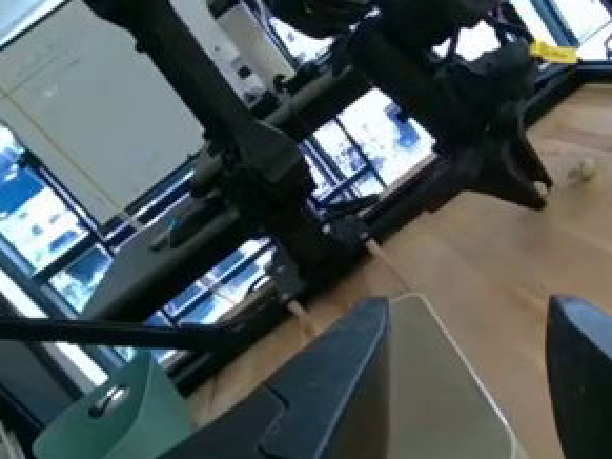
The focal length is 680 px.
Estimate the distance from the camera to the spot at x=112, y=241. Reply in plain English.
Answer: It's 3.704 meters away.
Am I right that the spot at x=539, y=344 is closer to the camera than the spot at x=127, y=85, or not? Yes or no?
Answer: Yes.
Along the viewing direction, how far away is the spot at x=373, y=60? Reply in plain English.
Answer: The spot at x=373, y=60 sits about 0.537 meters away.
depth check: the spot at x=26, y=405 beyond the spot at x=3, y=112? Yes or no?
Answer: No.
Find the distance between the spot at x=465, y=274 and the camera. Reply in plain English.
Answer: Roughly 0.564 meters from the viewpoint.
